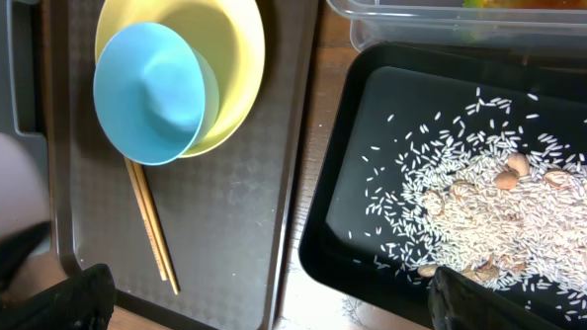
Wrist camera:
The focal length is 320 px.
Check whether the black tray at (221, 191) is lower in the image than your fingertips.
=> No.
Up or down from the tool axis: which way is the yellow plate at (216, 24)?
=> Up.
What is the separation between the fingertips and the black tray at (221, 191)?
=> About 0.234 m.
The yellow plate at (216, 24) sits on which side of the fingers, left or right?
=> left
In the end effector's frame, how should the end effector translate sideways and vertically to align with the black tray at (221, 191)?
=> Left by 0.047 m / down by 0.077 m.
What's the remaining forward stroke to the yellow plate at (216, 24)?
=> Approximately 0.248 m.
